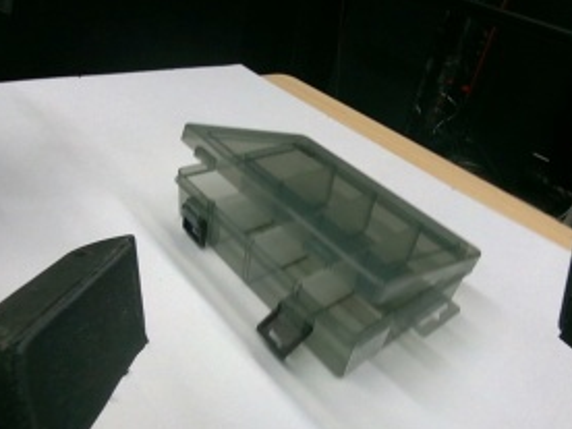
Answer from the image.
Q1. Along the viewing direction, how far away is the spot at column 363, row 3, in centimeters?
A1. Approximately 161.6cm.

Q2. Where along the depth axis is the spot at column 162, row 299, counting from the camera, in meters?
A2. Approximately 0.298m.

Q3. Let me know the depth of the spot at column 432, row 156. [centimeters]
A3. Approximately 59.7cm.

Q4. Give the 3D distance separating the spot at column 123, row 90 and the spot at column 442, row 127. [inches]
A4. Approximately 66.7in.

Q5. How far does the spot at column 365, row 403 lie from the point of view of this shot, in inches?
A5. Approximately 10.1in.

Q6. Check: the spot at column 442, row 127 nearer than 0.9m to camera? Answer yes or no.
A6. No.

